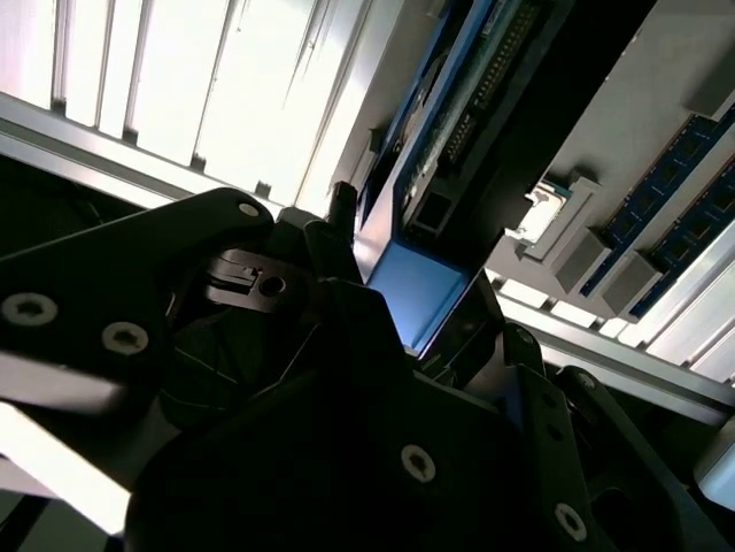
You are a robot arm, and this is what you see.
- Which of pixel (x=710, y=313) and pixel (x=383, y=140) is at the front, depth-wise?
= pixel (x=383, y=140)
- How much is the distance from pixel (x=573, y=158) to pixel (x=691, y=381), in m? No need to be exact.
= 0.21
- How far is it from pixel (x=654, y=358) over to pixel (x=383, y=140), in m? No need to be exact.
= 0.25
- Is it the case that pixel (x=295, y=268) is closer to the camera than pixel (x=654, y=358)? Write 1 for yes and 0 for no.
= 1
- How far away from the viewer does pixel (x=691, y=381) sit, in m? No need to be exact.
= 0.33
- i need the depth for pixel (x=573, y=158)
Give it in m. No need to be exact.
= 0.25
